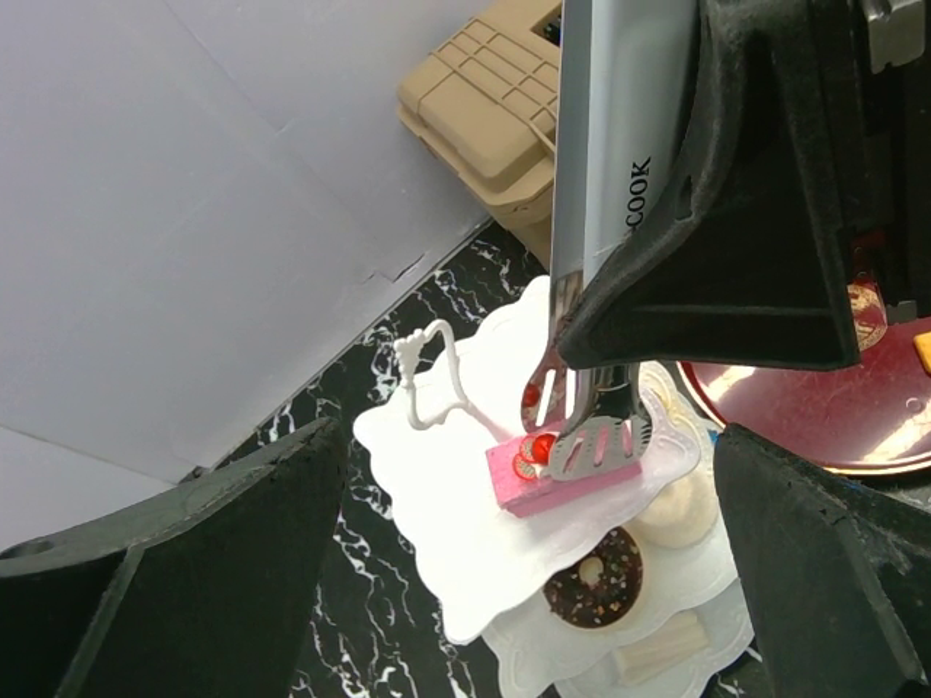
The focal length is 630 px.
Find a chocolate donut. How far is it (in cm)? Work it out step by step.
Position in the image: (589, 592)
Edge pixels: (560, 617), (641, 555)
Size in the image = √((641 - 560)² + (617 - 555)²) = 102 px
Actual size ≈ 6.2 cm
Distance from the camera = focal length · actual size / size in the image = 630 · 6.2 / 102 = 38.3 cm
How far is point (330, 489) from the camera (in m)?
0.139
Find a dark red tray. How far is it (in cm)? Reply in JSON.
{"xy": [864, 418], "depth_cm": 51.2}
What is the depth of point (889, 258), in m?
0.136
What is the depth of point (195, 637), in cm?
8.4
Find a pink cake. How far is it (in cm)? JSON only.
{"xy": [525, 495], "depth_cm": 29.3}
